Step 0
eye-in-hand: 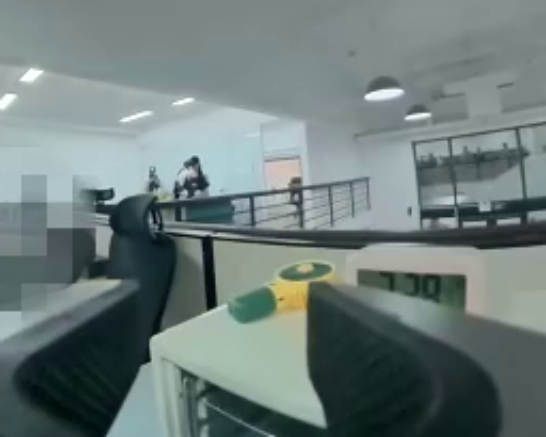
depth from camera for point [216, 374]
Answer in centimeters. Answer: 29.1 cm
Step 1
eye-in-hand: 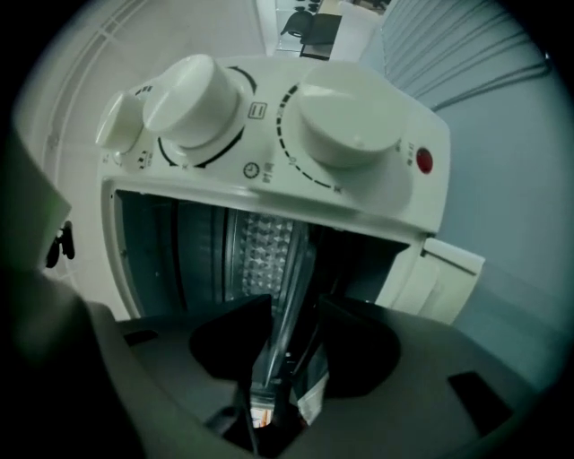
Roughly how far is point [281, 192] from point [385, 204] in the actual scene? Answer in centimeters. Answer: 4.5 cm
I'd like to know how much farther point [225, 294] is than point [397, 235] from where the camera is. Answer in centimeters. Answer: 27.1 cm
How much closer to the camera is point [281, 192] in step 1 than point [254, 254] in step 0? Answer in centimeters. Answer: 98.3 cm
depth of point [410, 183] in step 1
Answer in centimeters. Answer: 4.9 cm
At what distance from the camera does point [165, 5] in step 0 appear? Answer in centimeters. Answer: 263.7 cm
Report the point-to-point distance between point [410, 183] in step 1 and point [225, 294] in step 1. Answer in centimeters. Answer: 42.2 cm
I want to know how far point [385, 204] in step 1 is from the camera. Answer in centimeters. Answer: 5.2 cm
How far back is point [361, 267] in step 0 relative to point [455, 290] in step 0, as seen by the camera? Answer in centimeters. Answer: 5.3 cm
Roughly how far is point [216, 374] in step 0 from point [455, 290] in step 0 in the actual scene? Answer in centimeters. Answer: 22.5 cm
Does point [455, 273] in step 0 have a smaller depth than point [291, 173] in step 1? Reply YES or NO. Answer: NO
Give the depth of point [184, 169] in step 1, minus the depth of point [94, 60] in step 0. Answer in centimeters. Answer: -222.0 cm
